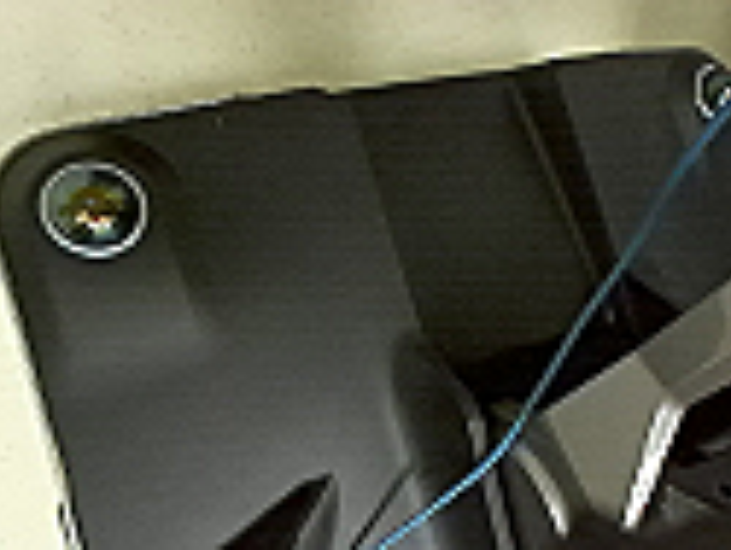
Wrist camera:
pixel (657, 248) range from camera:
444 millimetres.
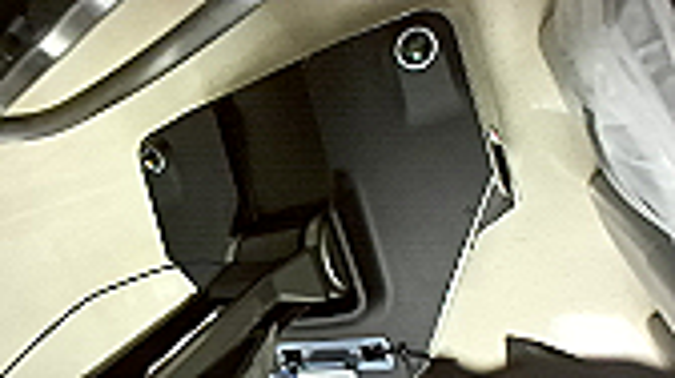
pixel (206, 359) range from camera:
275 millimetres.
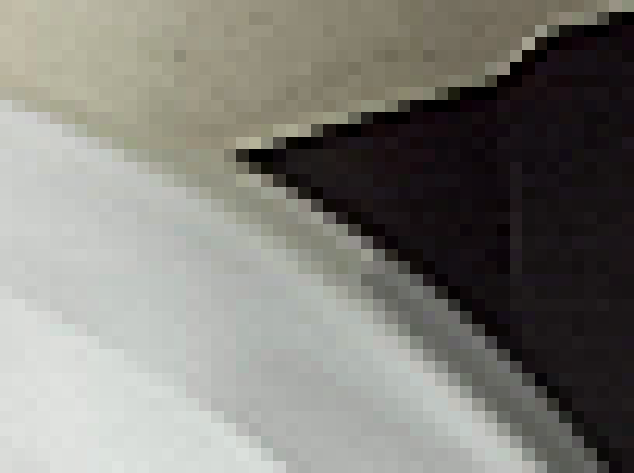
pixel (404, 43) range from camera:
734 millimetres.
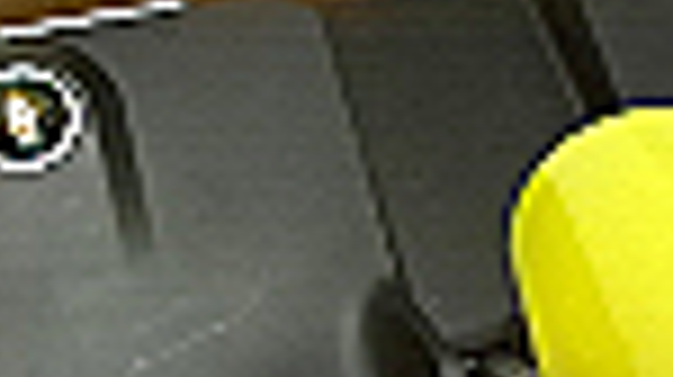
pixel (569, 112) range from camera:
568 millimetres.
